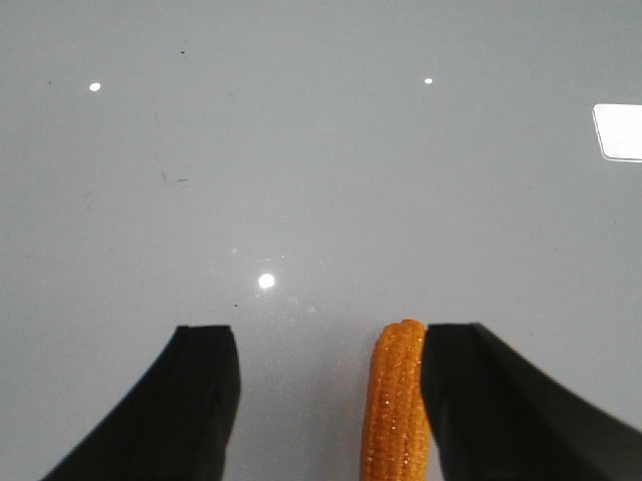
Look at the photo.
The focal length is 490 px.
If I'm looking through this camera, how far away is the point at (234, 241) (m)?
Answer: ~0.449 m
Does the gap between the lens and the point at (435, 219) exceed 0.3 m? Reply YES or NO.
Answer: YES
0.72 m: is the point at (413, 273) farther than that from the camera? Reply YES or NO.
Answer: NO
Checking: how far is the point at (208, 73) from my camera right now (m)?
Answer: ~0.603 m
